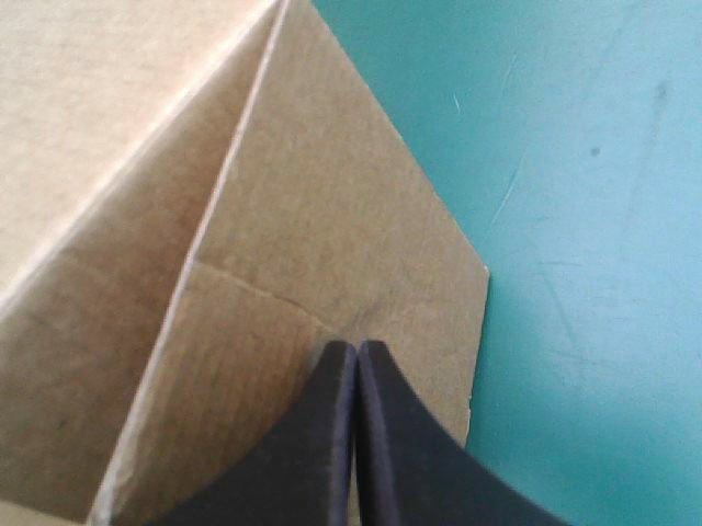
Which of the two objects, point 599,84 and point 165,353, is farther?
point 599,84

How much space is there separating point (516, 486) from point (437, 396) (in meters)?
0.063

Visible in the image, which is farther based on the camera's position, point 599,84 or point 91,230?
point 599,84

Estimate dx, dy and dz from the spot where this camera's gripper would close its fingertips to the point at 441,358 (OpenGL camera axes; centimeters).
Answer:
(3.3, -1.3, -8.0)

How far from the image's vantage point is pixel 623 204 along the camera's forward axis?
0.786 ft

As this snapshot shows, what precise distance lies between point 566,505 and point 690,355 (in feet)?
0.252

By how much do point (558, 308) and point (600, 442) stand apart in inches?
2.18

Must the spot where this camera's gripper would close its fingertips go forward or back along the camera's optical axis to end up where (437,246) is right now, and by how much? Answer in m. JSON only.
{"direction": "forward", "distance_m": 0.062}

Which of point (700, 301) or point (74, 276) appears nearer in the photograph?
point (74, 276)

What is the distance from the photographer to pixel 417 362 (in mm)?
180

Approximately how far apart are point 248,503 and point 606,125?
0.800 ft

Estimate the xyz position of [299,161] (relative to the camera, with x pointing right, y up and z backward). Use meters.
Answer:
(-0.010, 0.015, -0.109)

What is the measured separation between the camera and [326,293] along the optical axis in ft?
0.406

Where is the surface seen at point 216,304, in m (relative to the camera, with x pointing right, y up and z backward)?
(-0.023, -0.011, -0.093)

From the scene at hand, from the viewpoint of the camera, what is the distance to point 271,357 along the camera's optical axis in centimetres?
10.8

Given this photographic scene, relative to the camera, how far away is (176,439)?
0.289 feet

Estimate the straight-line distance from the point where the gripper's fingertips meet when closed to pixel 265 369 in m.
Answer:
0.025

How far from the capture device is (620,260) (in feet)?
0.768

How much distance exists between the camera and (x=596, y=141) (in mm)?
252

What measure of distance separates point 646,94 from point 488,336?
0.131 meters

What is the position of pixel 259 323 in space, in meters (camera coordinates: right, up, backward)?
(-0.017, -0.017, -0.104)

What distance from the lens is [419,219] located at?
16.8 cm

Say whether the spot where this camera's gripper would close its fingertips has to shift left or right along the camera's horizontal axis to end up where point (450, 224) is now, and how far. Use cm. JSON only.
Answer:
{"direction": "right", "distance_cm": 3.4}

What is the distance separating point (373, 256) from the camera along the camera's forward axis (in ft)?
0.469

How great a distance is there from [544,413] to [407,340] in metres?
0.097
